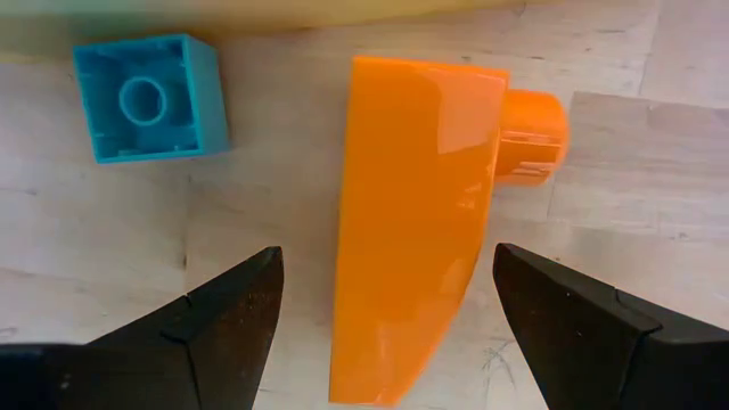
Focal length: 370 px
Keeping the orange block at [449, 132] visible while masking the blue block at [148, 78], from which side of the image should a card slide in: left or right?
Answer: left
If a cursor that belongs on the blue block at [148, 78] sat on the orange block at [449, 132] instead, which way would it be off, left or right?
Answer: right
